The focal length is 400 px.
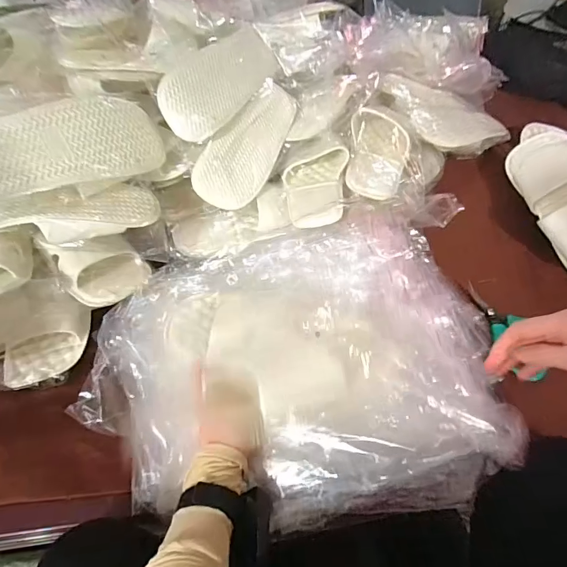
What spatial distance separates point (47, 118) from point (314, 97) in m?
0.38

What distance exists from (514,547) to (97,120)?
0.72m

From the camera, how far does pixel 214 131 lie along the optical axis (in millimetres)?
564

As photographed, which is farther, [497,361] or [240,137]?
[240,137]

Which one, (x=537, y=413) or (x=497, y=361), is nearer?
(x=497, y=361)

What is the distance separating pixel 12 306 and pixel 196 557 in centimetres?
37.4

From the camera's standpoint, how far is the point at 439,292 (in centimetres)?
57.8

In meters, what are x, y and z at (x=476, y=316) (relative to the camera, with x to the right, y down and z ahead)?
(0.270, 0.046, 0.566)

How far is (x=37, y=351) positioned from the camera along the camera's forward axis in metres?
0.55

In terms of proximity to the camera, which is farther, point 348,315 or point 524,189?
point 524,189

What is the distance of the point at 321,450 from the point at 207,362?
0.16m

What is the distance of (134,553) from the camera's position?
39.7cm

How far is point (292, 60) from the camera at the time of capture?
2.145 ft

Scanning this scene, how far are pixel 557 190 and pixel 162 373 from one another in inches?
25.66

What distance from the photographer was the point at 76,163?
0.52m

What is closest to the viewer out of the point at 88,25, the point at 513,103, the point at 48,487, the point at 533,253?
the point at 48,487

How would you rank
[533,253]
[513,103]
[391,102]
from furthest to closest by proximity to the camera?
[513,103]
[391,102]
[533,253]

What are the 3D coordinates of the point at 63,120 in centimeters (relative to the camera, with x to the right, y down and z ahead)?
(-27.9, -20.8, 51.4)

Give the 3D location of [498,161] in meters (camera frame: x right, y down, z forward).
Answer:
(0.397, -0.226, 0.747)

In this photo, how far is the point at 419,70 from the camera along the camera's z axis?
2.744ft

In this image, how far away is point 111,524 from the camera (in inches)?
15.63

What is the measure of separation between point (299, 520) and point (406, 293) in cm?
31.3

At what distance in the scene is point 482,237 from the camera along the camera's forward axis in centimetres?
67.5
